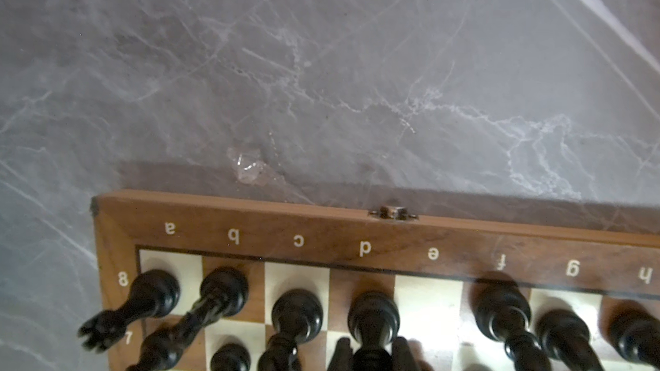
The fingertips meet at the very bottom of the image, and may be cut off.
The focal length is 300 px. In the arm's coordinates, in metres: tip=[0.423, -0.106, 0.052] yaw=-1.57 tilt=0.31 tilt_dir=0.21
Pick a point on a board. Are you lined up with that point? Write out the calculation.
Board: at (341, 253)
Going straight down, the gripper lands at: (371, 357)
Offset right in the image ~ -0.013 m
Offset up in the image ~ 0.023 m
Image right, in the arm's axes = (cos(yaw), sin(yaw)) = (cos(-1.57), sin(-1.57)) = (0.001, -1.000)
Image up, in the arm's axes = (-sin(yaw), cos(yaw)) = (1.000, 0.001)
Move = offset right * image right + offset up * image up = -0.013 * (0.001, -1.000) + 0.023 * (1.000, 0.001) = (0.023, 0.013) m
Goal = tip + move = (0.423, -0.106) + (0.023, 0.013) = (0.446, -0.093) m
Distance to move = sqrt(0.023**2 + 0.013**2) = 0.026 m
Lined up (within 0.02 m)? 0.026 >= 0.02, so no
